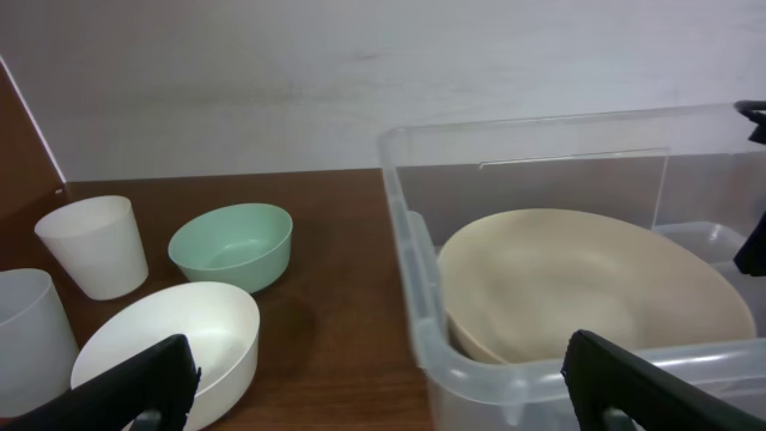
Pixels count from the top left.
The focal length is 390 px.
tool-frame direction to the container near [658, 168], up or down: down
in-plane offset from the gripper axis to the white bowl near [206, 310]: left 0.145 meters / down 0.135 meters
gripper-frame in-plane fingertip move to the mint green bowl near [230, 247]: left 0.172 meters / down 0.148 meters
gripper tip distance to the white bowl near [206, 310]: 0.266 meters
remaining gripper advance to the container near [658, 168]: 0.300 meters
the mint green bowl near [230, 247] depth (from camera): 0.431 meters
